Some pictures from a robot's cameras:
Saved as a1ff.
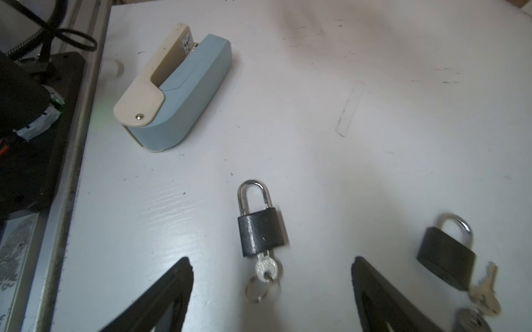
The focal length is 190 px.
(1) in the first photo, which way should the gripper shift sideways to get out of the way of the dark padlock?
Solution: Left.
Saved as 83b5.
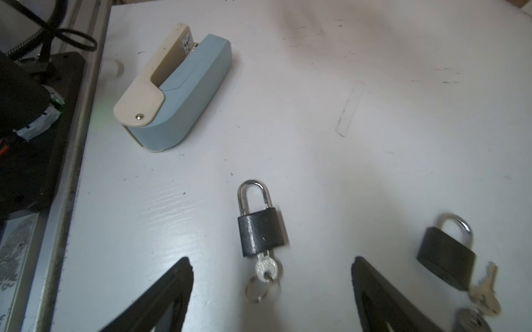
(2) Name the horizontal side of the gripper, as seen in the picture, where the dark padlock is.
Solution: Right.
